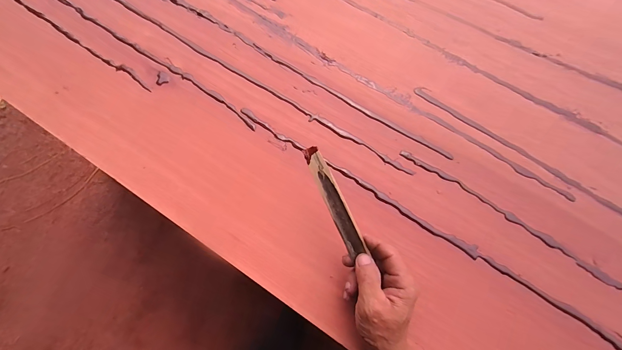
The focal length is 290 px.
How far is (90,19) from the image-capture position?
54.1 cm

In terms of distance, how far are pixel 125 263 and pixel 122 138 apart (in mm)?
1032

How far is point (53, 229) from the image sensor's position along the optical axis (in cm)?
136.1

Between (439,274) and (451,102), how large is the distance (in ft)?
0.911

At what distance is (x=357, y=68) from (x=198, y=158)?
0.302 metres

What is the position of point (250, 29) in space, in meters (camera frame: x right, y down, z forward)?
(-0.108, -0.261, 0.525)

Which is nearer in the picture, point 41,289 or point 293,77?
point 293,77

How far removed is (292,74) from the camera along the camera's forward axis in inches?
19.60

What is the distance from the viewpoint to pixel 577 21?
0.515 m

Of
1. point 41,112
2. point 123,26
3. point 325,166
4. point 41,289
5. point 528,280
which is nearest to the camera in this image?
point 325,166

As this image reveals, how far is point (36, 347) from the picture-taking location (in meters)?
1.209

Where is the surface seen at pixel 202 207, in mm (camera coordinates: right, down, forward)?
(-159, 47, 425)

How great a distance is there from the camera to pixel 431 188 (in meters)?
0.431

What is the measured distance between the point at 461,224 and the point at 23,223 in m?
1.838

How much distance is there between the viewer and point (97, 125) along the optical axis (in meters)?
0.473

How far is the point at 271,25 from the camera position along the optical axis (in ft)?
1.738

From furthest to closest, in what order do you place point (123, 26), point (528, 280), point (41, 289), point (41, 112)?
1. point (41, 289)
2. point (123, 26)
3. point (41, 112)
4. point (528, 280)

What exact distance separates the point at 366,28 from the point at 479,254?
41.1cm

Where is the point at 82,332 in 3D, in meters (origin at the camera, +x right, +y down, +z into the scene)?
(-0.948, 0.651, 1.209)

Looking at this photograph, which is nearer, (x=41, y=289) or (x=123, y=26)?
(x=123, y=26)

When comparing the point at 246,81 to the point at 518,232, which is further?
the point at 246,81

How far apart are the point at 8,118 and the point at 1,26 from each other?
1.490 meters

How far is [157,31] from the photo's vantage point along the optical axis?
0.533 meters
